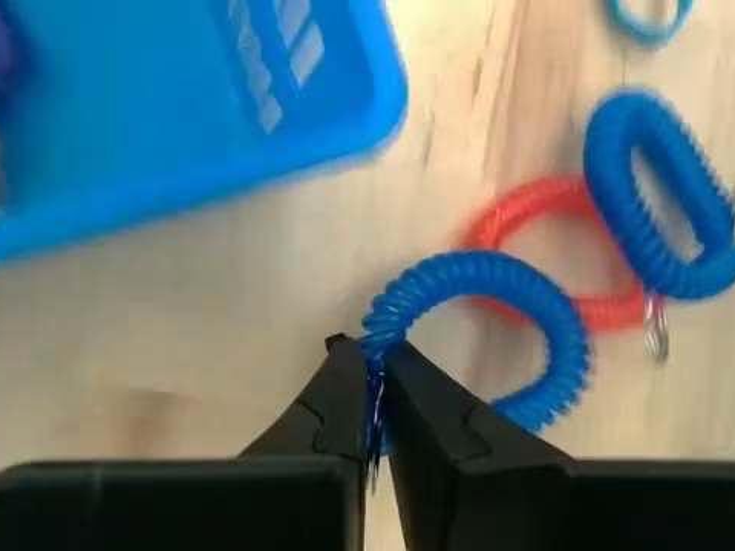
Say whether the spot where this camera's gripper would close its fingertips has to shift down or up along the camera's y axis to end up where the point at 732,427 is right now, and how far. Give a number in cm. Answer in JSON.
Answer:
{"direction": "down", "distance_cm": 2.4}

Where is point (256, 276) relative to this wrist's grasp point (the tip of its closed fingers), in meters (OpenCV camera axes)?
(-0.027, -0.020, 0.003)

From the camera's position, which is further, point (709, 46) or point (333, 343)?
point (709, 46)

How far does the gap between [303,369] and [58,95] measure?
81 mm

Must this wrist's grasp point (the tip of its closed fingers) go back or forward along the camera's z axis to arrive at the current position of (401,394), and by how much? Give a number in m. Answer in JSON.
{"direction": "back", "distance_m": 0.029}

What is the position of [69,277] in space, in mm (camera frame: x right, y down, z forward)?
(-64, 0, 102)

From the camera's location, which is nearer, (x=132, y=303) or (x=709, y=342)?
(x=132, y=303)

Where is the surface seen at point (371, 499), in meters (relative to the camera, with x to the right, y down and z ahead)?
(0.001, 0.054, 0.119)

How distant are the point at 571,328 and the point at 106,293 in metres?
0.11

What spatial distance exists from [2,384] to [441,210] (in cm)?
10.7

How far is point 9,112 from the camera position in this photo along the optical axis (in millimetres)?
98

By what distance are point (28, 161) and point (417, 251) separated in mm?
89

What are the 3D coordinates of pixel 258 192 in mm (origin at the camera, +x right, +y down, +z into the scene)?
(-26, -19, 114)

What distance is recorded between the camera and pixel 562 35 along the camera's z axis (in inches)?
5.38

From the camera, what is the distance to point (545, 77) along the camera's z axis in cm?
13.5

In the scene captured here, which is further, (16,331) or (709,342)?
(709,342)

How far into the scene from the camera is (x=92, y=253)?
10.3 cm

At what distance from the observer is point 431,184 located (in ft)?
0.41

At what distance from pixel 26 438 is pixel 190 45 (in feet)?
0.30

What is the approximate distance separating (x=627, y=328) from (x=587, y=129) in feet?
0.18

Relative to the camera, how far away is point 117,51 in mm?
105

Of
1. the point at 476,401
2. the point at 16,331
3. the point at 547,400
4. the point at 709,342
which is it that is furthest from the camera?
the point at 709,342

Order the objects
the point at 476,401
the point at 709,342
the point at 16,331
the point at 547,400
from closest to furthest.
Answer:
1. the point at 476,401
2. the point at 16,331
3. the point at 547,400
4. the point at 709,342

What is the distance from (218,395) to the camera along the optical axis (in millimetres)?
110

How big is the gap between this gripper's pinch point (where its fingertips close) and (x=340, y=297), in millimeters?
19

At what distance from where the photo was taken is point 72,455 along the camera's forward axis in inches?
3.97

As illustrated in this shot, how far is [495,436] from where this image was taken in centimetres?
6.6
